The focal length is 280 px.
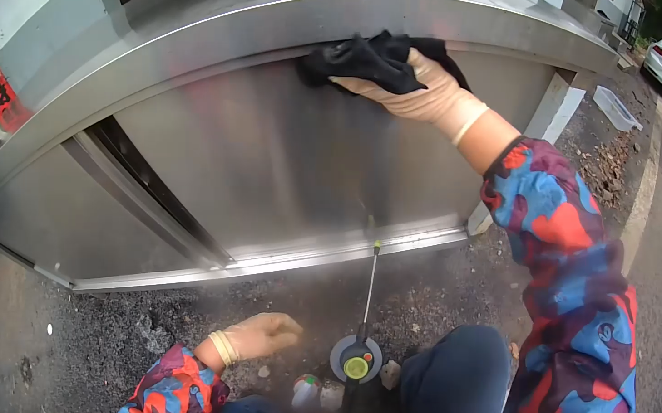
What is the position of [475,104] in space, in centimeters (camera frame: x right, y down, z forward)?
(16.2, -11.7, 26.6)

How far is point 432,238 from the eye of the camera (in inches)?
27.72

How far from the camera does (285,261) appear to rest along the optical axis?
71.1 cm

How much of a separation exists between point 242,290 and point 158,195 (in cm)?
51.8

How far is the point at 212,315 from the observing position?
81.0 centimetres

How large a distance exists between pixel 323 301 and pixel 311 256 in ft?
0.64

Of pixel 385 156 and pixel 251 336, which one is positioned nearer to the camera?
pixel 251 336

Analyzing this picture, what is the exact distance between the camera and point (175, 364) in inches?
11.30

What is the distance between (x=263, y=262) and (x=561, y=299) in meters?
0.66

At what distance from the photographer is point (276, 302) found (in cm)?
83.0

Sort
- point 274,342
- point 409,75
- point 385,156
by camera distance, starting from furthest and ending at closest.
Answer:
1. point 385,156
2. point 274,342
3. point 409,75

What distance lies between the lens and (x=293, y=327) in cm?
42.2

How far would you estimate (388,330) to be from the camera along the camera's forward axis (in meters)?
0.76

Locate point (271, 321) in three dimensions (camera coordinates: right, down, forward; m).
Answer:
(-0.089, 0.172, 0.385)

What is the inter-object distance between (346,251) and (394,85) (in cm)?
55.3

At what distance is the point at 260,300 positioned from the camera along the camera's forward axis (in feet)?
2.74

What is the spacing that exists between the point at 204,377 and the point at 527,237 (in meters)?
0.42

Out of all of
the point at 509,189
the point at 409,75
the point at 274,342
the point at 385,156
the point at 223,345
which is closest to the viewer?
the point at 409,75

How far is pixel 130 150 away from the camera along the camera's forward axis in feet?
1.16

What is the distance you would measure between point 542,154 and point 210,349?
1.479 ft

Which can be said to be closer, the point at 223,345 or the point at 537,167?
the point at 537,167

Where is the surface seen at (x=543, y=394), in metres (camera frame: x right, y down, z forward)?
(0.159, 0.135, 0.123)
